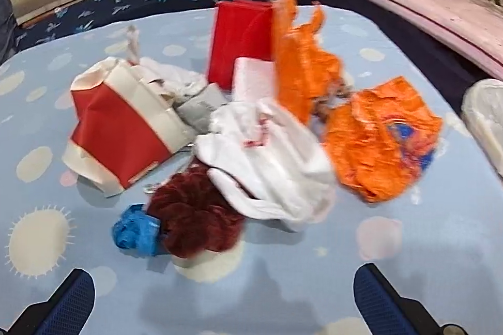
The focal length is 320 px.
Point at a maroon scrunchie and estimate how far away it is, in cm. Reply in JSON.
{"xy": [195, 215], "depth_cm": 19.6}
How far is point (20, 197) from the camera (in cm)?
25.0
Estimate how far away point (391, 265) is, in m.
0.189
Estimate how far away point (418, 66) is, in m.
0.595
